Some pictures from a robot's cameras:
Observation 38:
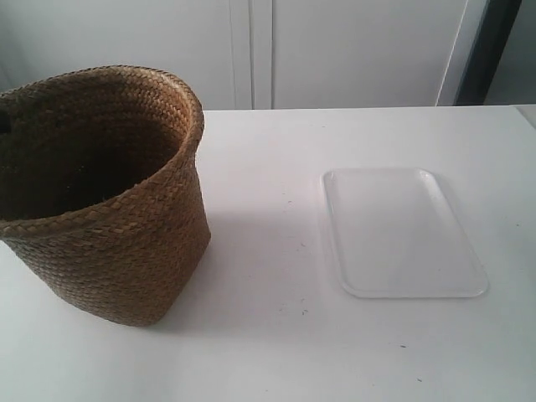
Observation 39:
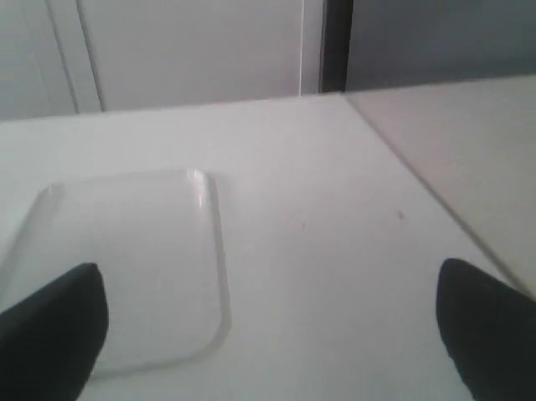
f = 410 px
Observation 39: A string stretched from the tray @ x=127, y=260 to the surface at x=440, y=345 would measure 281 millimetres.
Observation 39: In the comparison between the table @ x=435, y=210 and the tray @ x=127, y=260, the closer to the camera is the tray.
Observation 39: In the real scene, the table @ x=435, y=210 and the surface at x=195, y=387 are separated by 315 millimetres, point to point.
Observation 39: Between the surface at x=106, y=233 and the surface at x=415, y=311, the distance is 308 millimetres.
